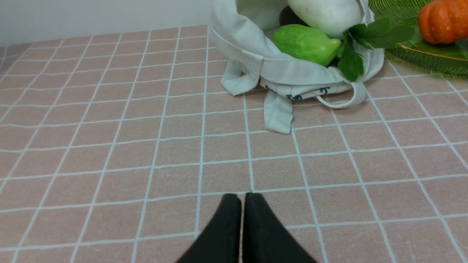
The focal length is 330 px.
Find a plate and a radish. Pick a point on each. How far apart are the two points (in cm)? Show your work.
Plate: pixel (442, 58), depth ≈ 36.0 cm
Radish: pixel (330, 15), depth ≈ 35.4 cm
Gap in the image plane ≈ 13.1 cm
Depth gap = 36.0 − 35.4 = 0.6 cm
Distance = √(gap in the image plane² + depth gap²) = √(13.1² + 0.6²) = 13.1 cm
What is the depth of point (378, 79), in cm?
40.1
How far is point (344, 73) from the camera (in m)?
0.337
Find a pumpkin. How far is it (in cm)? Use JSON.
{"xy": [442, 17], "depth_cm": 38.2}
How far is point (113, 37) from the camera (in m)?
0.524
